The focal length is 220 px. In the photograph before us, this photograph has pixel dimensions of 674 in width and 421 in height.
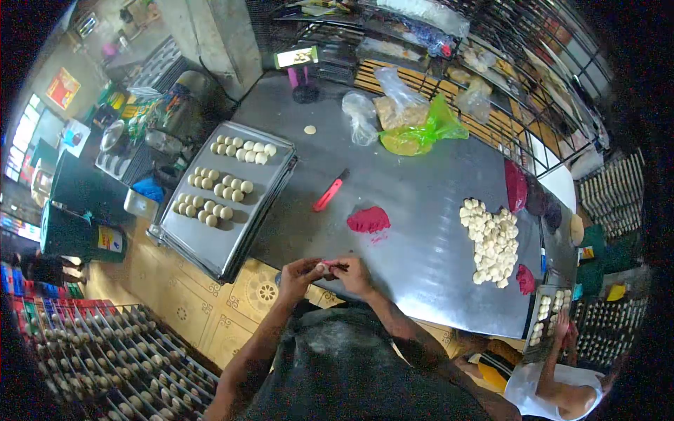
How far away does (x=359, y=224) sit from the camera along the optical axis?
0.69m

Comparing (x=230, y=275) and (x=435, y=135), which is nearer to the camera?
(x=230, y=275)

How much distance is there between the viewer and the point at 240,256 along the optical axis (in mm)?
615

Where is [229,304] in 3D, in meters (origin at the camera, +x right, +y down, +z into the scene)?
(-0.700, 0.643, 1.333)

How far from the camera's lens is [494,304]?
0.59 meters

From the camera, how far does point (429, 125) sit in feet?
2.22

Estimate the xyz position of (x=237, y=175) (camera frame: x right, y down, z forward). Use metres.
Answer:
(-0.288, -0.125, 0.641)

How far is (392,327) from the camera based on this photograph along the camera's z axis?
423 mm

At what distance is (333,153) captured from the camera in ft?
2.42

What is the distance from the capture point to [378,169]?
72.5 cm

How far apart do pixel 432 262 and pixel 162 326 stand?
1986 mm

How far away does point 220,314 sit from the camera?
1306 millimetres

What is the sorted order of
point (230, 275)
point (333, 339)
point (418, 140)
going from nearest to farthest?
point (333, 339)
point (230, 275)
point (418, 140)

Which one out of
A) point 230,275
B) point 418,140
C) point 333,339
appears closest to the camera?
point 333,339

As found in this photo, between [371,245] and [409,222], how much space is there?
0.500ft

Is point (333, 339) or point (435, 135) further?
point (435, 135)

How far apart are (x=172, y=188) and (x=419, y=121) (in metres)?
1.02

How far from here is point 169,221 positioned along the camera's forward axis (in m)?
0.58

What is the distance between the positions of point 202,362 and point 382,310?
5.186 feet

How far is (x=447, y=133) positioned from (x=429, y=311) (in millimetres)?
637

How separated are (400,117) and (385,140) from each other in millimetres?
115

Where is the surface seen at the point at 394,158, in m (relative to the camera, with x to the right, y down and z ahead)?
(0.237, -0.200, 0.733)
